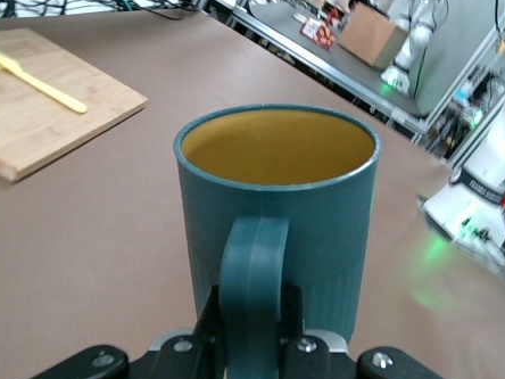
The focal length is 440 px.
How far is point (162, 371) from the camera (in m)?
0.103
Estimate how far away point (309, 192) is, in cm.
13.5
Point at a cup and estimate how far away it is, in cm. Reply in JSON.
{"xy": [251, 233], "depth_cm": 12.9}
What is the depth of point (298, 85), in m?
1.508
